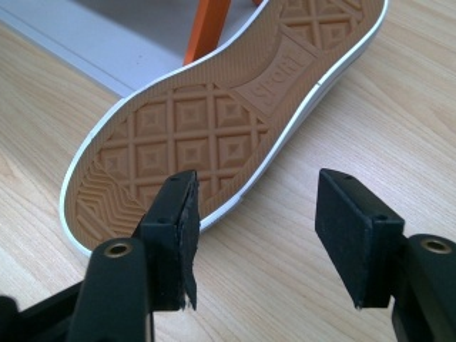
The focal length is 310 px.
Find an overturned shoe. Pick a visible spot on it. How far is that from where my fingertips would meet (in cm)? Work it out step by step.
Where the fingertips would meet: pixel (257, 188), depth ~ 11.2 cm
Overturned shoe: pixel (217, 121), depth ~ 18.1 cm
Ahead = object depth - fingertip depth = 18.1 - 11.2 = 6.9 cm
Right of the fingertips ~ -1.8 cm
Down from the fingertips ~ -3.5 cm
Distance = sqrt(ahead**2 + right**2 + down**2) = sqrt(6.9**2 + (-1.8)**2 + (-3.5)**2) = 7.9 cm
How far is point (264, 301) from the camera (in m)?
0.196
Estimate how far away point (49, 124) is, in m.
0.246
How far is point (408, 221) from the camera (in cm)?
21.2
